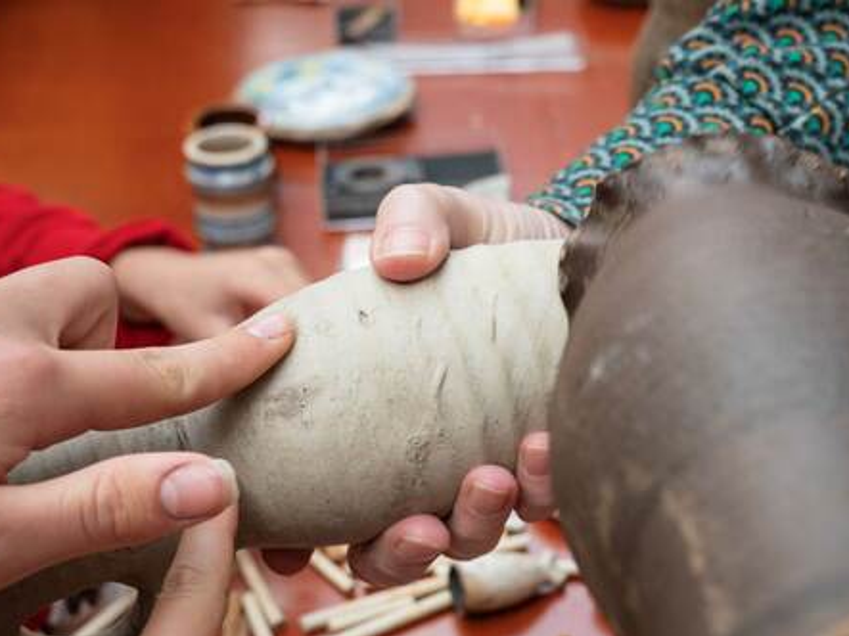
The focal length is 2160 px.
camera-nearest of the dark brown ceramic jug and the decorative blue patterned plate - the dark brown ceramic jug
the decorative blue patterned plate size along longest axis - 9.7 cm
